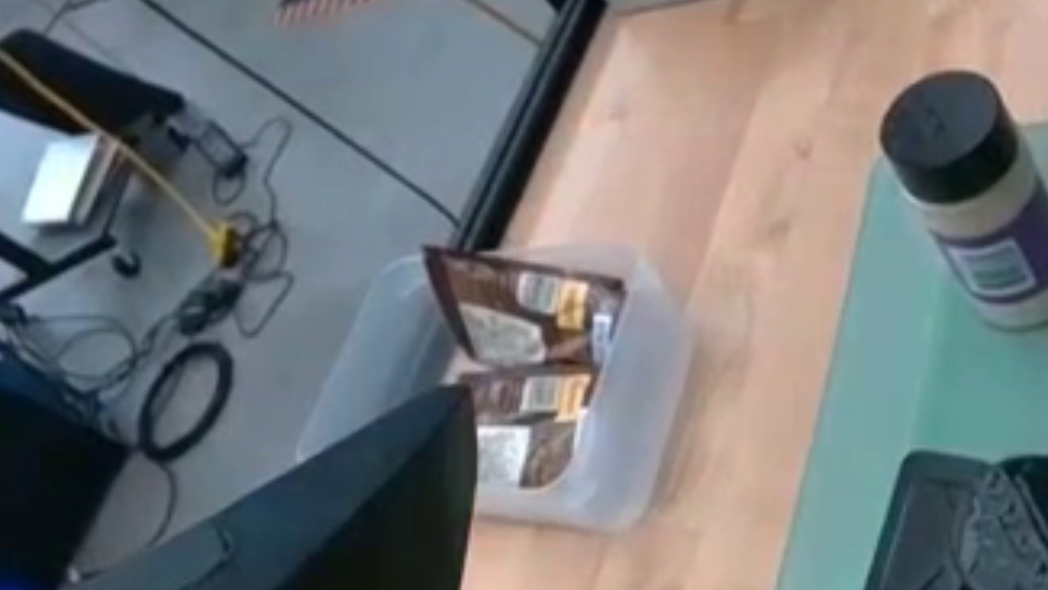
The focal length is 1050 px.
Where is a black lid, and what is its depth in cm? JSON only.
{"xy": [949, 133], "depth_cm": 35.9}
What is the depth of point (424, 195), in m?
2.34
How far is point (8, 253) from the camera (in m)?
2.88
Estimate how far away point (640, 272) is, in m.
0.49
